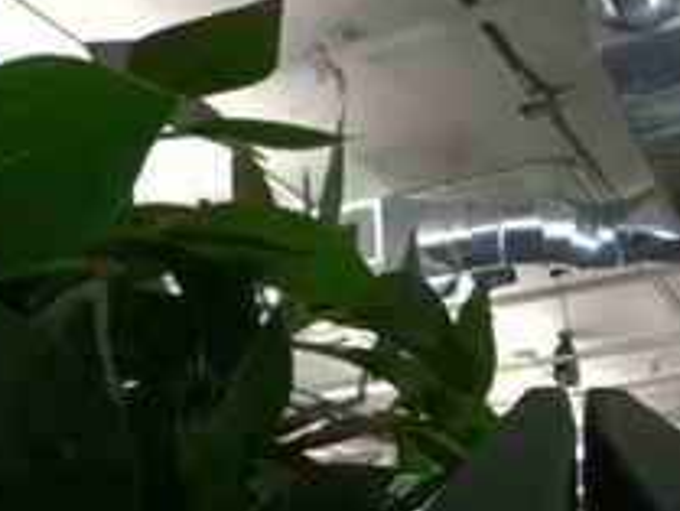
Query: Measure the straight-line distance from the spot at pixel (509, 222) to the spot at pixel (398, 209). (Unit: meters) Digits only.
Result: 0.47
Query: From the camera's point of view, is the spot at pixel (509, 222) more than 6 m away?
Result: no
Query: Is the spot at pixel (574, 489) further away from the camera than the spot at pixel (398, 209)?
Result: no
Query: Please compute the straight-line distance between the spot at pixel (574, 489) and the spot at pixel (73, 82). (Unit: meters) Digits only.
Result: 0.08
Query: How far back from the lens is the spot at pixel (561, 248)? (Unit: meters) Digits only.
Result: 3.97
